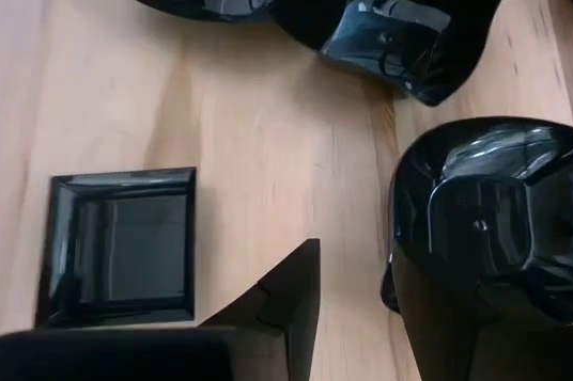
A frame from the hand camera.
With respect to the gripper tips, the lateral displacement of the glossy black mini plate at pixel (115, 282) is 3.9 inches left.
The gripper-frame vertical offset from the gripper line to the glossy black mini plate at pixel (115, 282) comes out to 1.2 inches down.
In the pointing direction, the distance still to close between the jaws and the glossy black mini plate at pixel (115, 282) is 1.0 inches.
